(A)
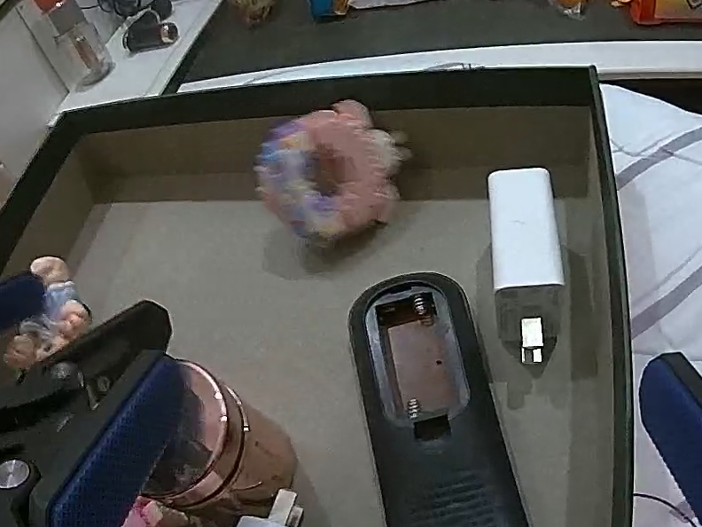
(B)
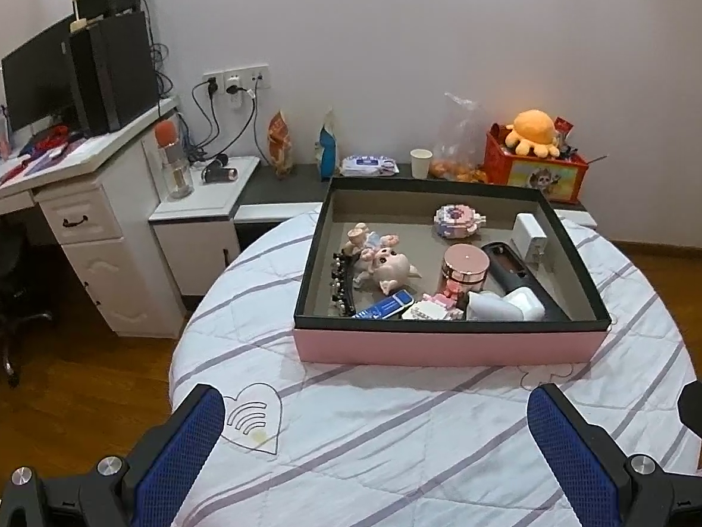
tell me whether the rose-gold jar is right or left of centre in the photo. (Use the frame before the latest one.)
Left.
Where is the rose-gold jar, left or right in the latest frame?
Right.
